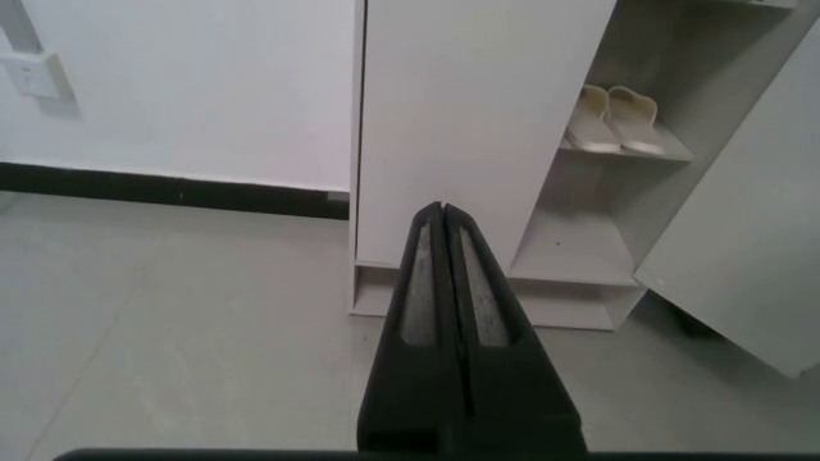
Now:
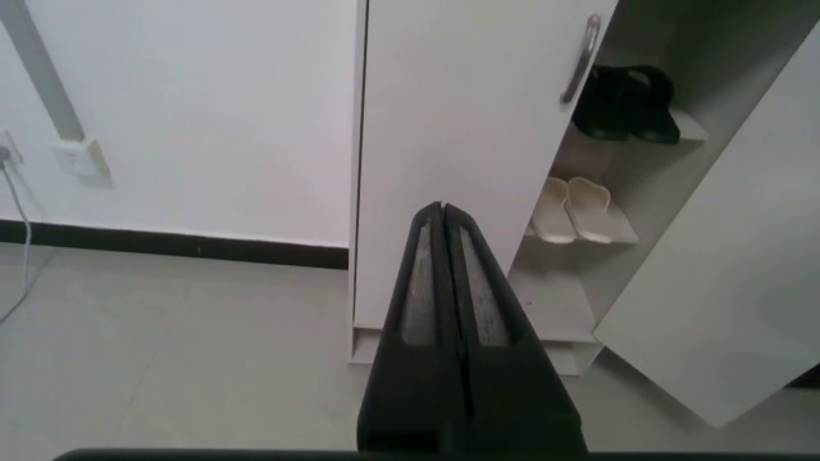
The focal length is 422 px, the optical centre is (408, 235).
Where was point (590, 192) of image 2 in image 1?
[631, 108]
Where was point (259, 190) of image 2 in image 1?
[247, 119]
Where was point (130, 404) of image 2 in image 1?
[92, 356]
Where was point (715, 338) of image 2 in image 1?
[795, 262]
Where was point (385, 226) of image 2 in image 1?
[395, 115]
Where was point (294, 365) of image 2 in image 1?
[286, 317]
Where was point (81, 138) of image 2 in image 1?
[37, 51]
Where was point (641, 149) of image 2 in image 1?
[692, 52]
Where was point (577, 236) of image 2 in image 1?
[622, 146]
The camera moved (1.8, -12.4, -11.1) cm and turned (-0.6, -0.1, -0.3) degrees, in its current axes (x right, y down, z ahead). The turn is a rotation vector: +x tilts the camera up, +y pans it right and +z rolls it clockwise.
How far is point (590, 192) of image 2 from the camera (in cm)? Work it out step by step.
Match in image 1: (631, 108)
Lens distortion: small
Without the rotation = (631, 108) rotated by (0.6, 0.1, 0.3) degrees = (633, 104)
Shift in y = 104 − 192 = -88 px
Pixels from centre = 104 − 235 = -131 px
Depth = (focal length × move down − pixels from centre × move ahead) ÷ shift = (422 × (-12.4) − (-131) × (-11.1)) ÷ (-88) = (-5232.8 − 1454.1) ÷ (-88) = -6686.9 ÷ (-88) = 76.0 cm
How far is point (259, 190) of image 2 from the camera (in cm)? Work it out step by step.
Match in image 1: (247, 119)
Lens distortion: small
Without the rotation = (247, 119) rotated by (0.6, 0.1, 0.3) degrees = (248, 113)
Shift in y = 113 − 190 = -77 px
Pixels from centre = 113 − 235 = -122 px
Depth = (focal length × move down − pixels from centre × move ahead) ÷ shift = (422 × (-12.4) − (-122) × (-11.1)) ÷ (-77) = (-5232.8 − 1354.2) ÷ (-77) = -6587 ÷ (-77) = 85.5 cm
